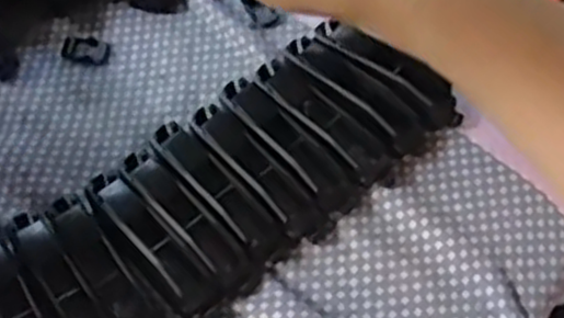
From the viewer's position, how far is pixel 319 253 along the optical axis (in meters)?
0.340

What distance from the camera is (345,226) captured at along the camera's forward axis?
345mm

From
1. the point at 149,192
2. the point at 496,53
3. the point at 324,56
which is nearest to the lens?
the point at 496,53

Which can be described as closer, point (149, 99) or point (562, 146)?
point (562, 146)

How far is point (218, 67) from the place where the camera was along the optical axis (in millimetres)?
383

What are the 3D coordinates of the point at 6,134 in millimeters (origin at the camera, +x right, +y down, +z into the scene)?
(-124, -11, 366)

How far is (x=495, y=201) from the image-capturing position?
349 millimetres

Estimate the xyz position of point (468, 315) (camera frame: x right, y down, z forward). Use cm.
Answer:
(7.4, 6.2, 32.6)

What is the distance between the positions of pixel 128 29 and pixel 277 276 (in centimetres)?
14.5

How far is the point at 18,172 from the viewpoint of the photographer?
35.5 centimetres

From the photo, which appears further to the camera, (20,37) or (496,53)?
(20,37)

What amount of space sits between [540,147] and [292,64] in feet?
0.369

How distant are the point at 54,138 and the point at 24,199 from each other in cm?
3.2

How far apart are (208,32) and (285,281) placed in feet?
0.427

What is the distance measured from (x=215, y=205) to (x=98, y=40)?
0.372 ft

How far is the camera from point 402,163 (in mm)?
357

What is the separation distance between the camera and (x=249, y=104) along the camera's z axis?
355 mm

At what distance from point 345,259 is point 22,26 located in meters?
0.191

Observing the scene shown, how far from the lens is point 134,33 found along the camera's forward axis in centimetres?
39.4

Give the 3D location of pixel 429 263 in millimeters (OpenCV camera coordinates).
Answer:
(60, 43, 336)

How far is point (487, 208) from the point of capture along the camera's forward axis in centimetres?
34.7

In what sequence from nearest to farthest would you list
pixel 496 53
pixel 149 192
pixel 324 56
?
pixel 496 53, pixel 149 192, pixel 324 56
